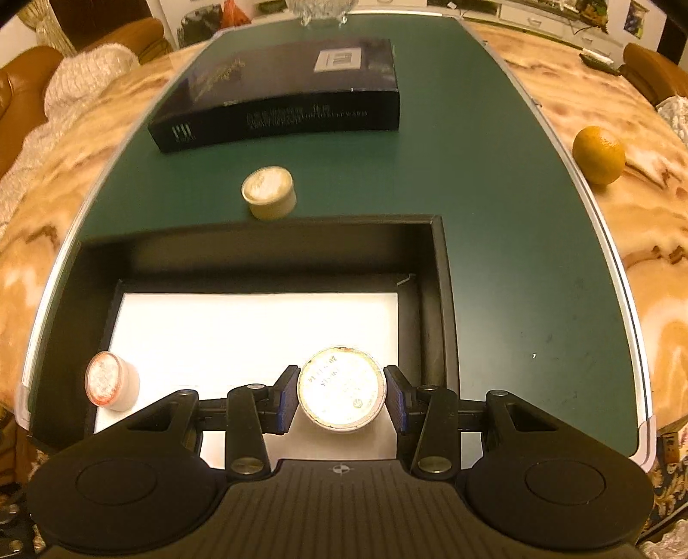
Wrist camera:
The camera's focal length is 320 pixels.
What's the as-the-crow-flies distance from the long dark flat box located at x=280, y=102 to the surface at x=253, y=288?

About 182 millimetres.

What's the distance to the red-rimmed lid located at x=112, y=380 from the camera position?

About 171 millimetres.

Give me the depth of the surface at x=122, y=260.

About 206 millimetres.

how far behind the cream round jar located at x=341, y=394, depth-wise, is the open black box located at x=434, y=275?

About 30 millimetres.

